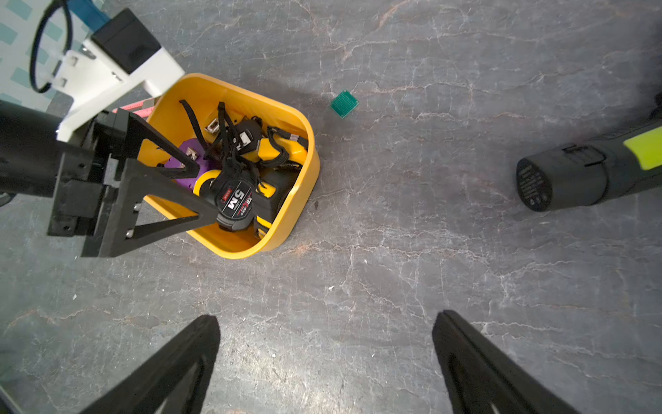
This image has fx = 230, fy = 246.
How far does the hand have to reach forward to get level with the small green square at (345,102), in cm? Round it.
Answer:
27cm.
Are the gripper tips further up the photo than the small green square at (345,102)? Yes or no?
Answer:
No.
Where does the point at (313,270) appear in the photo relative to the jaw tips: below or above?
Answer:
Above.
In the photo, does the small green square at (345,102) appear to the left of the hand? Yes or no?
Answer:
No.
